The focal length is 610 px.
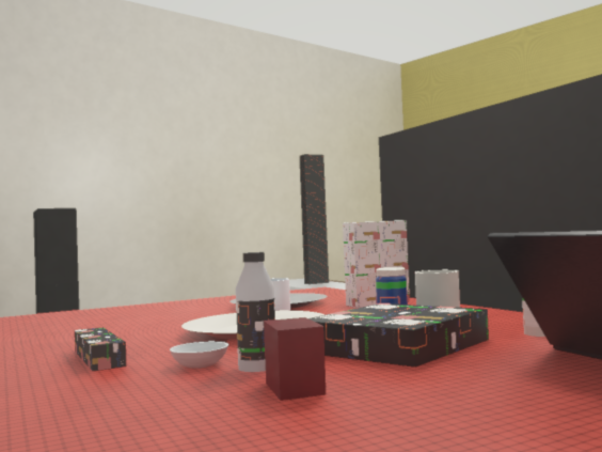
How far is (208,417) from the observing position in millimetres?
638

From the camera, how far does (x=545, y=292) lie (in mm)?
796

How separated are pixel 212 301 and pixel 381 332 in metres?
0.971

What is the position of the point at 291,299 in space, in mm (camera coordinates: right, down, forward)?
(-23, 196, 1638)

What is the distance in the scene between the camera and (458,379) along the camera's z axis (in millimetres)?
726

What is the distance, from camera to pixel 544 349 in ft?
2.834

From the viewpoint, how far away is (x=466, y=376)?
73.8 cm

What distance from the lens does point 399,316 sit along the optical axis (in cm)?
92.4

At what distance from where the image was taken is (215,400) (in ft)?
2.304

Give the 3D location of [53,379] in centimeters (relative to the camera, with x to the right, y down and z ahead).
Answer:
(-33.1, 20.7, 85.6)

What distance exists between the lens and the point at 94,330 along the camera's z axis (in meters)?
1.040

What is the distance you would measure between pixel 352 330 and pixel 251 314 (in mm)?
149

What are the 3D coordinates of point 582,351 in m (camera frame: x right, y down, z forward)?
(0.381, 0.170, 0.809)

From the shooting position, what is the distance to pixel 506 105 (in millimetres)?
1577
